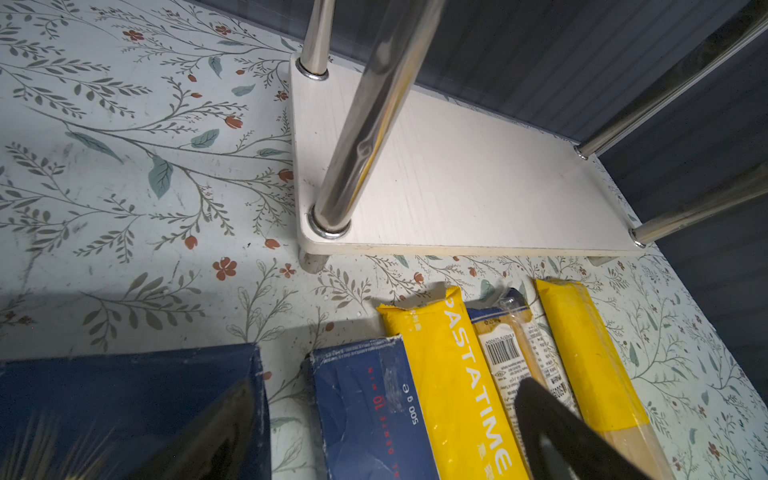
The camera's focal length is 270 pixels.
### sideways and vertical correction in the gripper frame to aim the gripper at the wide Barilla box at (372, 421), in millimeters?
6 mm to the left; 80 mm down

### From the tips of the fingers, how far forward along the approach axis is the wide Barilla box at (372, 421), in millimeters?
40 mm

